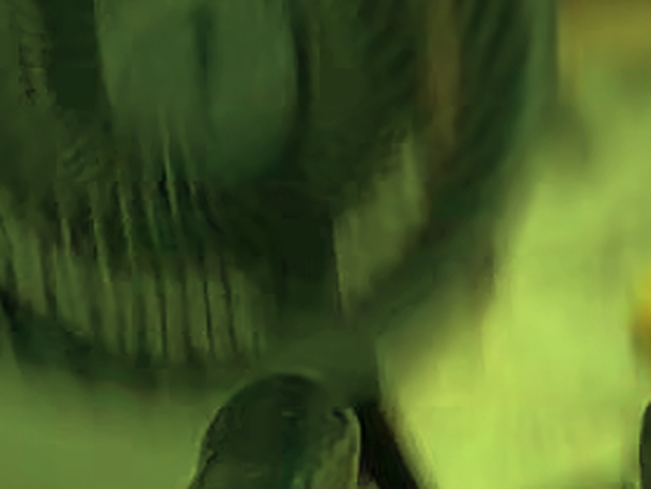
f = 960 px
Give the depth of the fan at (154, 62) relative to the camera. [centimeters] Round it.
35 cm
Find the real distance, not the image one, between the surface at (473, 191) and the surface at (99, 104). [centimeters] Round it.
14 cm
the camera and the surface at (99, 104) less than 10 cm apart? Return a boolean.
false
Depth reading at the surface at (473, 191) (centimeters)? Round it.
36 cm
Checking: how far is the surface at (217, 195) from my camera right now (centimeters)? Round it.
37 cm
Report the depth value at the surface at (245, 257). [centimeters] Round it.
37 cm
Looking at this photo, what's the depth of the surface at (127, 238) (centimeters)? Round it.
37 cm
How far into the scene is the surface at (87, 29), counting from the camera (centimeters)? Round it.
35 cm
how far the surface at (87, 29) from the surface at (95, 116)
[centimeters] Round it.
3 cm
